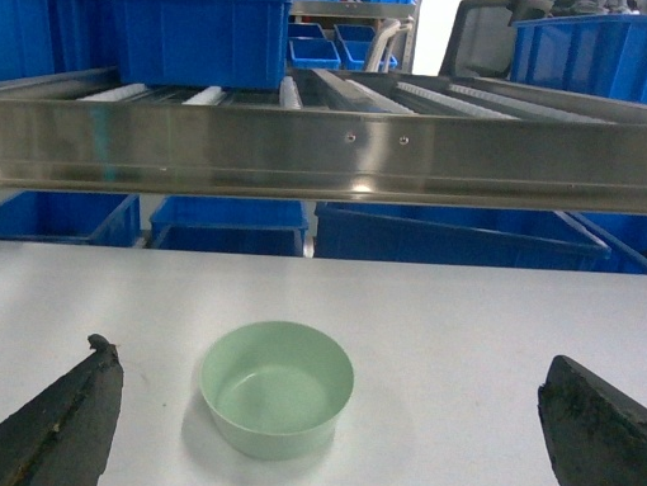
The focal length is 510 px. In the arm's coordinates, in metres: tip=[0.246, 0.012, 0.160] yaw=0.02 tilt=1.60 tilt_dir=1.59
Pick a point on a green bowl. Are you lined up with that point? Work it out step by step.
Green bowl: at (278, 387)
Going straight down, the gripper lands: below the picture
Error right in the picture: about -0.014 m
Error up in the picture: about 0.250 m
Picture right, in the arm's axes = (cos(yaw), sin(yaw)) = (cos(0.02), sin(0.02)) = (1.000, 0.020)
Picture up, in the arm's axes = (-sin(yaw), cos(yaw)) = (-0.020, 1.000)
Move = error right * picture right + error up * picture up = -0.014 * (1.000, 0.020) + 0.250 * (-0.020, 1.000) = (-0.019, 0.250) m
New position = tip + move = (0.246, 0.012) + (-0.019, 0.250) = (0.227, 0.262) m
Distance to move = sqrt((-0.019)^2 + 0.250^2) = 0.251 m
Lined up (within 0.02 m)? 0.251 >= 0.02, so no
